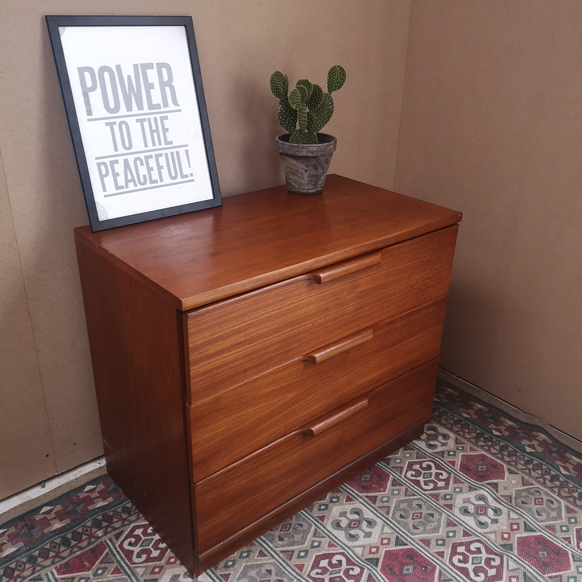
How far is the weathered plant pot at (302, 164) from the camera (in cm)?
146.5
